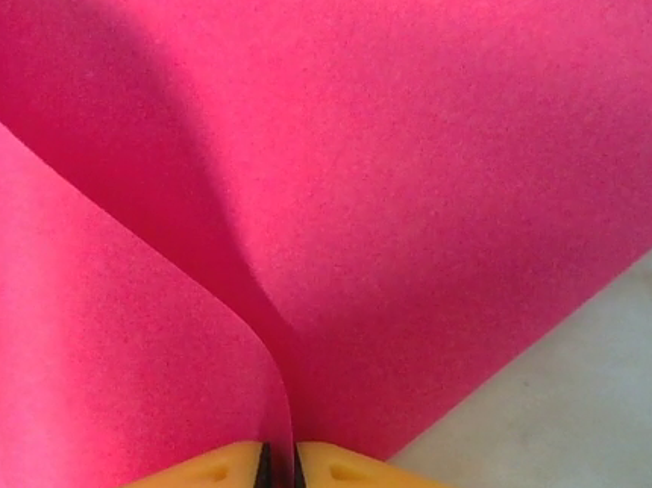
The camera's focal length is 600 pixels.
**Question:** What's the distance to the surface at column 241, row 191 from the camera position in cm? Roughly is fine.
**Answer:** 9

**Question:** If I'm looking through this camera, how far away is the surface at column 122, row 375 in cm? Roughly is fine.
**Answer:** 10

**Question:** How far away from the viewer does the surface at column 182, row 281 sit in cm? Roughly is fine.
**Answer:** 9

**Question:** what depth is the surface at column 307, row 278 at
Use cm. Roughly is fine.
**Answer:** 9

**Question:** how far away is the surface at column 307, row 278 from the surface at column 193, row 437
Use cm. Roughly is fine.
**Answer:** 3

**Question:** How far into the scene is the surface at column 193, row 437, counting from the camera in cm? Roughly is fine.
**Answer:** 10

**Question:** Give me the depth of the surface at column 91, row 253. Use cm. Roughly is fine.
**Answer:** 9

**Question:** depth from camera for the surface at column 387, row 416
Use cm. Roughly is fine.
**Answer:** 9

